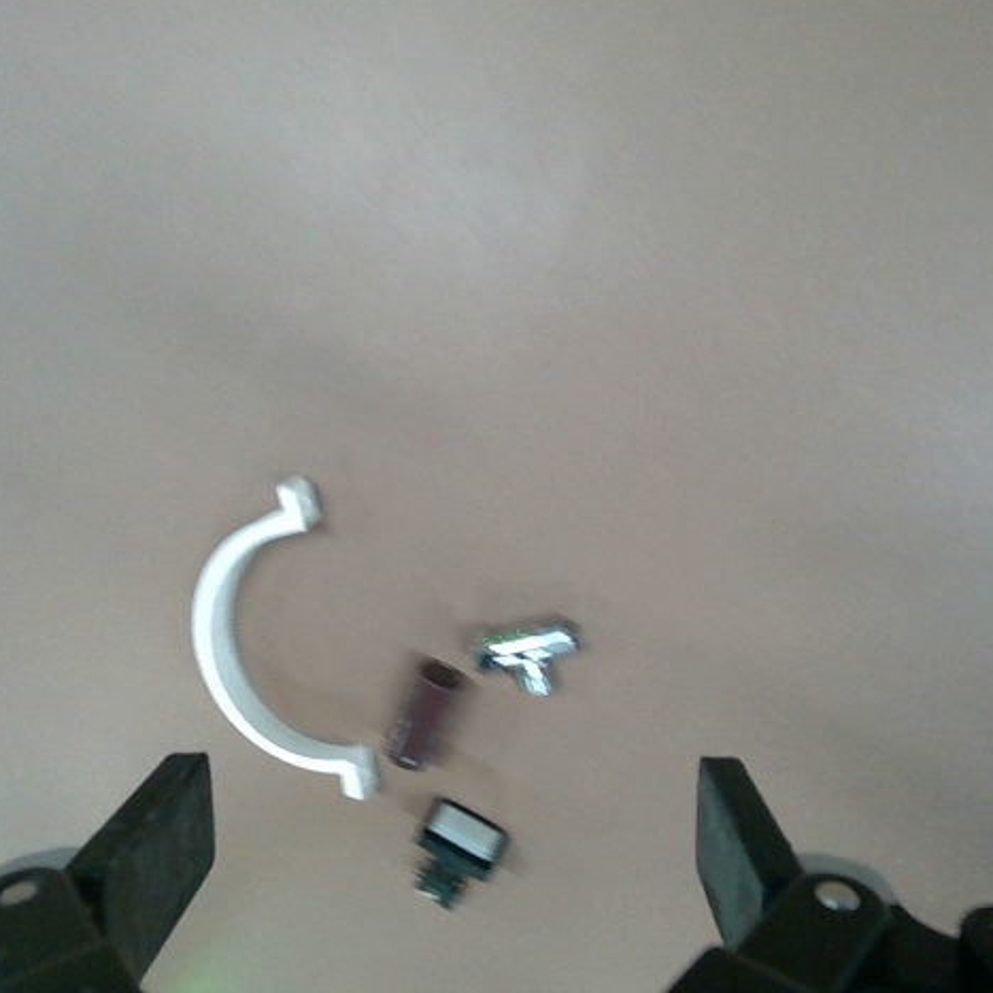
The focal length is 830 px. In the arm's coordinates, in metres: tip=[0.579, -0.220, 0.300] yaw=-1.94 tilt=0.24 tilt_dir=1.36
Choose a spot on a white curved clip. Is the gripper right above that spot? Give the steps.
White curved clip: at (213, 600)
Going straight down, the gripper lands at: (616, 533)
Gap right in the image ≈ -0.250 m
Gap up in the image ≈ -0.046 m
Image right, in the arm's axes = (cos(yaw), sin(yaw)) = (cos(-1.94), sin(-1.94)) = (-0.361, -0.933)
Image up, in the arm's axes = (-sin(yaw), cos(yaw)) = (0.933, -0.361)
Move = gap right × image right + gap up × image up = -0.250 × (-0.361, -0.933) + (-0.046) × (0.933, -0.361) = (0.047, 0.250) m
Target = tip + move = (0.579, -0.220) + (0.047, 0.250) = (0.626, 0.030) m
Distance to move = √(0.047² + 0.250²) = 0.254 m
Lined up (within 0.02 m)? 0.254 ≥ 0.02, so no
